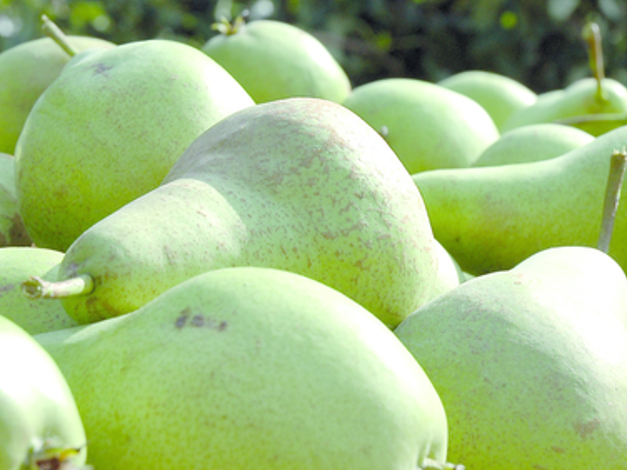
(1) What's the distance to the green pear at pixel x=267, y=219 from the camera position?
A: 24.1cm
B: 14.7cm
C: 39.5cm
Solution: C
(2) Report the point-to-point distance between the pear stem at pixel x=612, y=197 and the green pear at pixel x=267, y=219.
A: 5.0cm
B: 3.3cm
C: 7.7cm
D: 11.8cm
Solution: D
(3) what is distance between the spot at pixel x=39, y=195 and the spot at pixel x=139, y=355
A: 8.3cm
B: 12.2cm
Solution: B
